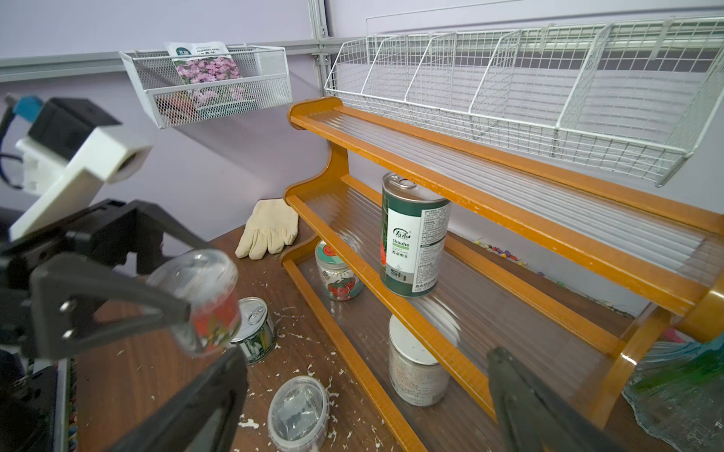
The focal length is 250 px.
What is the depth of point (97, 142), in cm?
15.3
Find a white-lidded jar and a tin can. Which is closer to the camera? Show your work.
White-lidded jar: at (418, 375), depth: about 29.4 cm
Tin can: at (416, 212), depth: about 23.6 cm
Comparison: 23.6 < 29.4
Answer: tin can
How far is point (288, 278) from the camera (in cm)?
54.3
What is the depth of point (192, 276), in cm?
20.8
